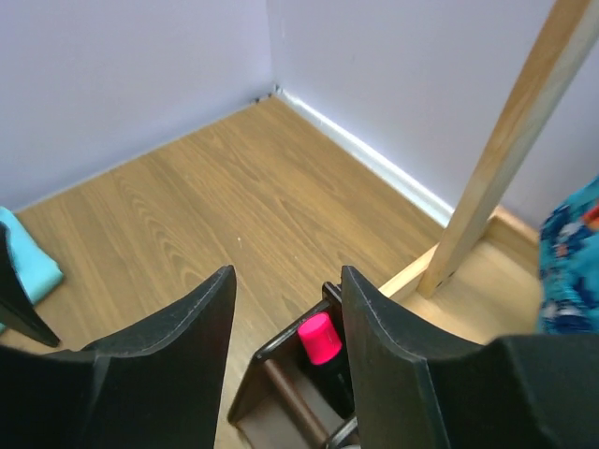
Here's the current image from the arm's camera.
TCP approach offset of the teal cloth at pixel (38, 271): 168 mm.
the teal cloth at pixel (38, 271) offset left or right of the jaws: 318 mm to the left.
